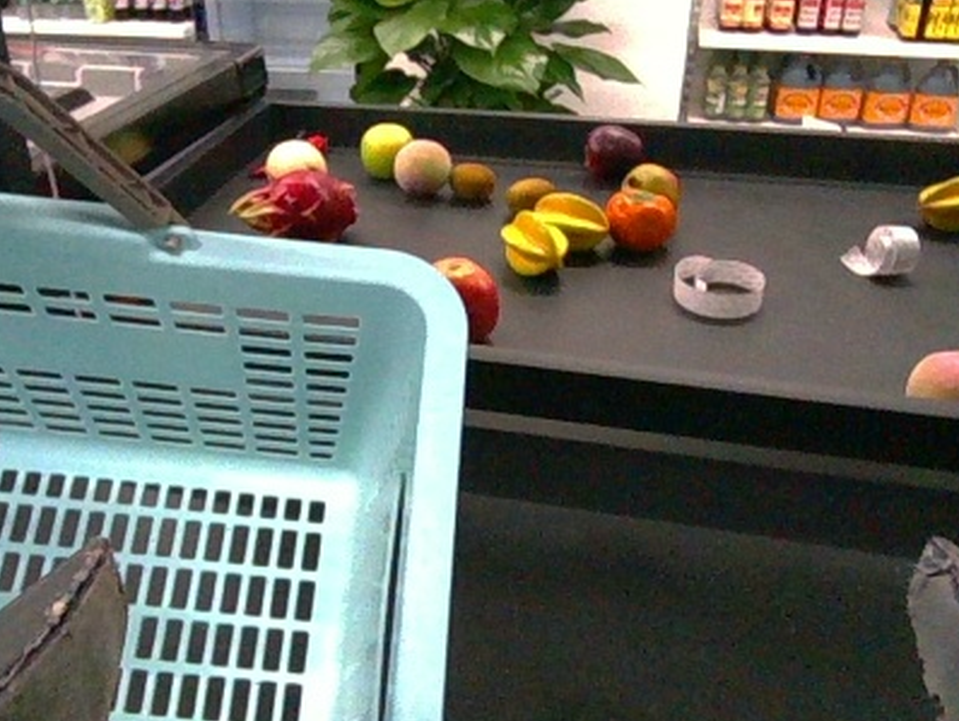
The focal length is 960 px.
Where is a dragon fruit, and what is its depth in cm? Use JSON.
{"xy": [307, 203], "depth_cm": 115.6}
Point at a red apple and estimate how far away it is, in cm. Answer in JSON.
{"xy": [483, 288], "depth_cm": 98.4}
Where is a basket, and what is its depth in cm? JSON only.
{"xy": [227, 406], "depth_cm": 49.1}
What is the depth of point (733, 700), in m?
0.615
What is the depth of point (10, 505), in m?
0.503
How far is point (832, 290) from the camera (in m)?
1.094
